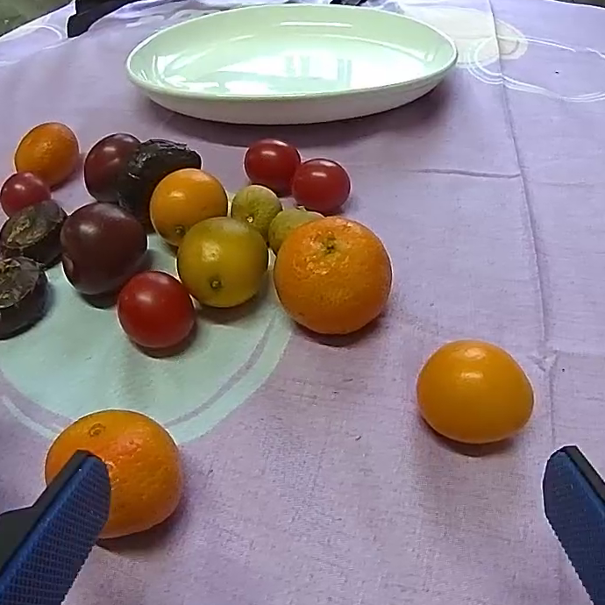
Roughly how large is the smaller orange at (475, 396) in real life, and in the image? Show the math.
Real size ≈ 3.4 cm
Opposite edges: (475, 340), (475, 445)
Size in the image = 445 - 340 = 105 px
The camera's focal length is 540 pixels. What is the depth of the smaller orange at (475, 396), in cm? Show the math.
Distance = focal length × real size / size in the image = 540 × 3.4 / 105 = 17.5 cm
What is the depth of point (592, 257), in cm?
24.4
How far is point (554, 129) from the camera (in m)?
0.338
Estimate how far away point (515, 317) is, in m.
0.217
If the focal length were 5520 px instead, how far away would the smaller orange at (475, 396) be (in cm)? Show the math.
Distance = focal length × real size / size in the image = 5520 × 3.4 / 105 = 178.7 cm
